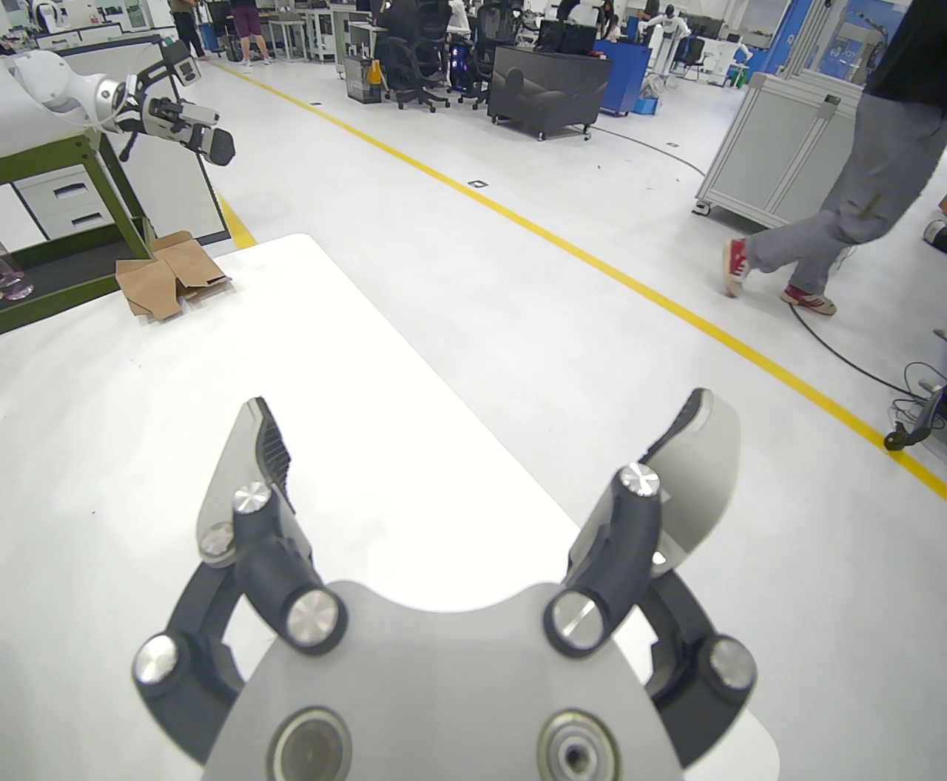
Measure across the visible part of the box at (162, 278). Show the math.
Actual size: about 14.3 cm
Endpoints: (126, 299), (206, 253)
Size in the image = sqrt((206 - 126)^2 + (299 - 253)^2) = 92 px
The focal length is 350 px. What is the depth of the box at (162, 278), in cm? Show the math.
Distance from the camera = focal length * actual size / size in the image = 350 * 14.3 / 92 = 54.4 cm
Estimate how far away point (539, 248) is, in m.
1.980
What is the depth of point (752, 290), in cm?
193.9
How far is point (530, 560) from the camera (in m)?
0.361
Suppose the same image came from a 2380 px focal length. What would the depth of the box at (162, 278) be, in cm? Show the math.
Distance from the camera = focal length * actual size / size in the image = 2380 * 14.3 / 92 = 369.9 cm
